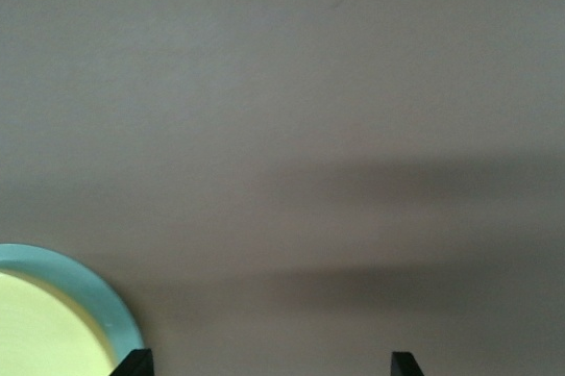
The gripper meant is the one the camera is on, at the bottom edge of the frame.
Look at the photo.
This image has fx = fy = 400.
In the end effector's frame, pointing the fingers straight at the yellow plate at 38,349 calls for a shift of 0.188 m left and 0.057 m down.
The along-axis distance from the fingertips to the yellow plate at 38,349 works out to 0.132 m.
